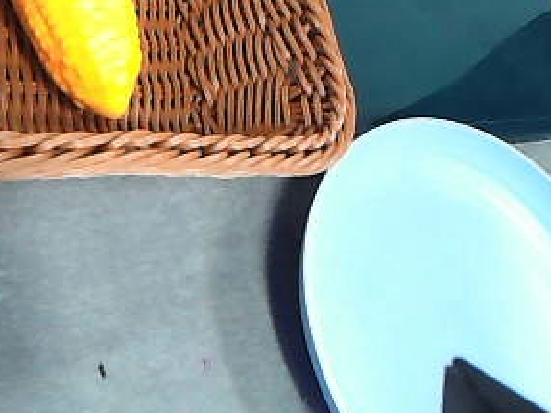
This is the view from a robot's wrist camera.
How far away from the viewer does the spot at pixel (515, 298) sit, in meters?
0.447 m.
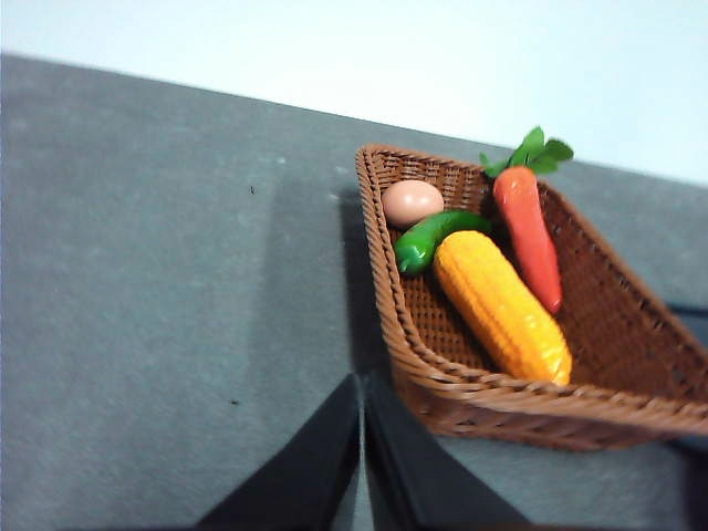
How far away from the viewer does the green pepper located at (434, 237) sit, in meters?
0.381 m.
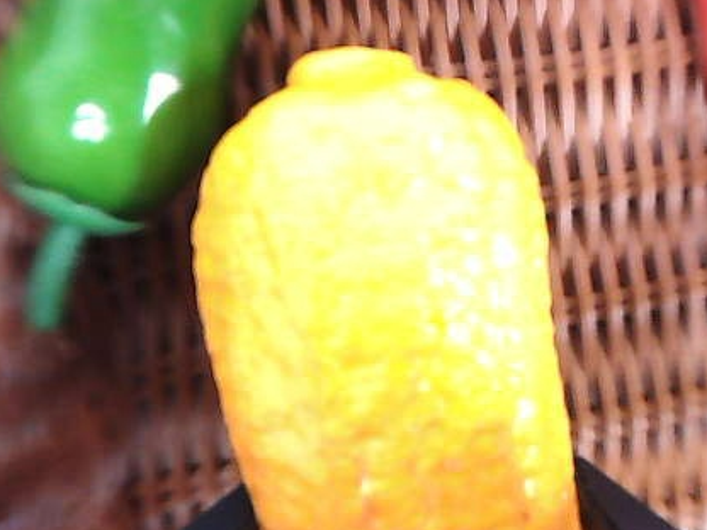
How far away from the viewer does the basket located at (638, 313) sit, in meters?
0.142 m.
